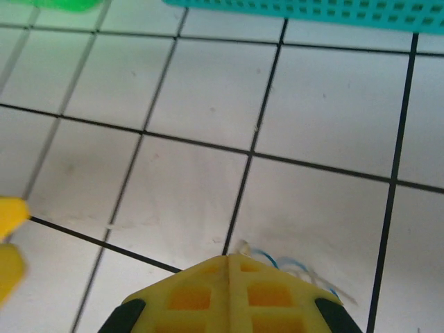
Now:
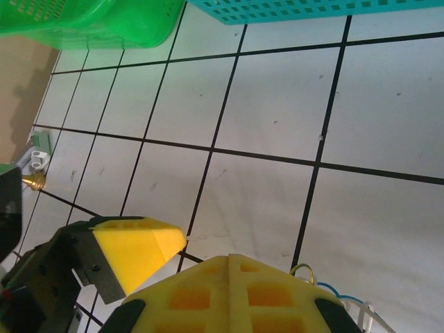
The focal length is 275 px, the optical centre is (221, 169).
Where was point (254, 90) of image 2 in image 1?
[192, 76]
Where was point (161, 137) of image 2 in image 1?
[84, 115]
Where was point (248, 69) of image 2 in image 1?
[187, 54]
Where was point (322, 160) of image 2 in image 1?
[256, 150]
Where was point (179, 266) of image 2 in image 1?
[98, 257]
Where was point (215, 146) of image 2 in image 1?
[147, 130]
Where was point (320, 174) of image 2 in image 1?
[254, 163]
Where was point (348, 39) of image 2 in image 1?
[284, 41]
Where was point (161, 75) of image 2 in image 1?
[86, 46]
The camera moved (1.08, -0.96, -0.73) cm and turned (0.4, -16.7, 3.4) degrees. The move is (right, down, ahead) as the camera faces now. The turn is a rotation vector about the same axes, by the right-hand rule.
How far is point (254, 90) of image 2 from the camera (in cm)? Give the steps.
Match in image 1: (192, 76)
Lens distortion: small
Corrected for the turn = (192, 76) rotated by (-0.4, 16.7, -3.4) degrees = (267, 77)
Disparity in x = 267 − 254 = 13 px
Pixels from centre = 267 − 221 = 46 px
Depth = (focal length × move right − pixels from centre × move ahead) / disparity = (275 × 1.08 − 46 × (-0.73)) / 13 = (297 − (-33.58)) / 13 = 330.58 / 13 = 25.4 cm
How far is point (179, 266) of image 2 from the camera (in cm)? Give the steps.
Match in image 1: (98, 257)
Lens distortion: small
Corrected for the turn = (98, 257) rotated by (-0.4, 16.7, -3.4) degrees = (190, 257)
Disparity in x = 190 − 179 = 11 px
Pixels from centre = 190 − 221 = -31 px
Depth = (focal length × move right − pixels from centre × move ahead) / disparity = (275 × 1.08 − (-31) × (-0.73)) / 11 = (297 − 22.63) / 11 = 274.37 / 11 = 24.9 cm
